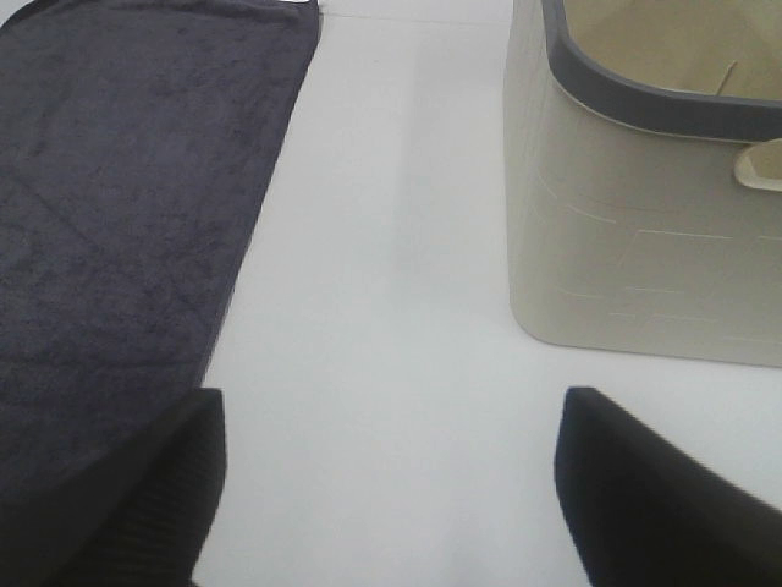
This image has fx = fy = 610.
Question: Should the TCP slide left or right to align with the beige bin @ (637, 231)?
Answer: Right

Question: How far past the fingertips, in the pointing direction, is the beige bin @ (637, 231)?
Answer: Around 19.5 centimeters

